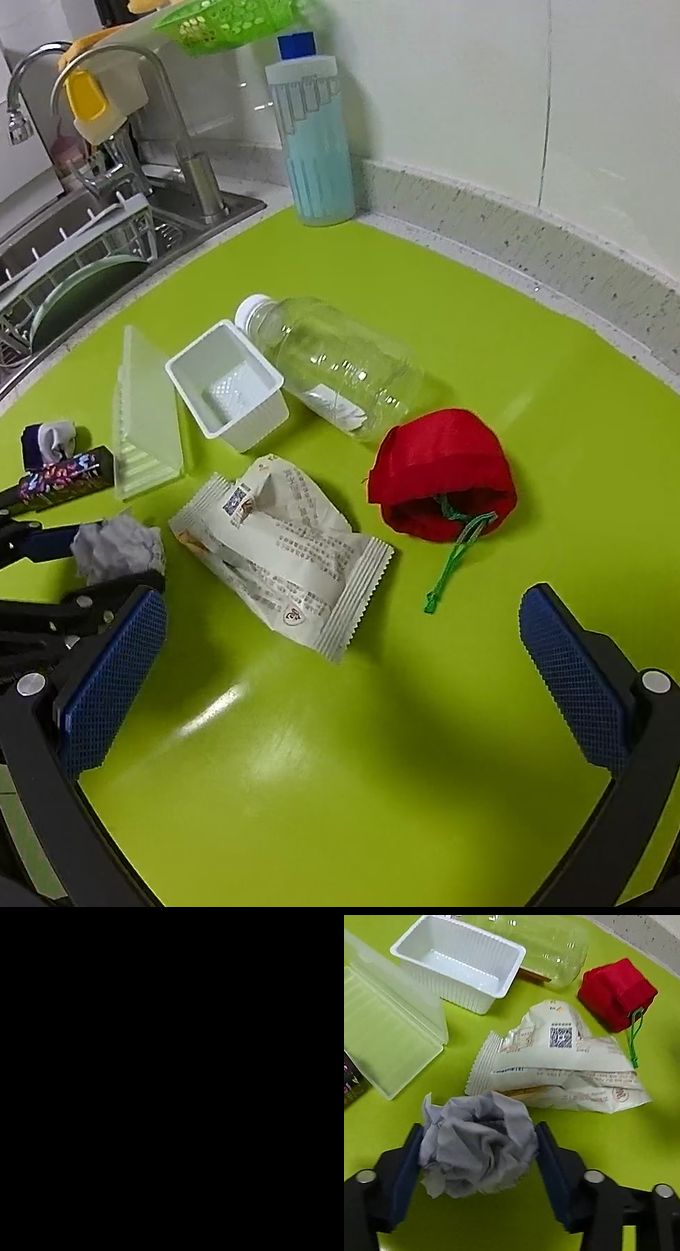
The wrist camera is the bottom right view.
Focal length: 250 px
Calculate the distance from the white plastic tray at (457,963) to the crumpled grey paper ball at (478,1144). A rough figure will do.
~15 cm

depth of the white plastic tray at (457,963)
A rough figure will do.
~19 cm

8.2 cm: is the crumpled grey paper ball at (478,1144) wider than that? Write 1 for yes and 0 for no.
0

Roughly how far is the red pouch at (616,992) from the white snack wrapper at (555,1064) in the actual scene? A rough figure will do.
~9 cm

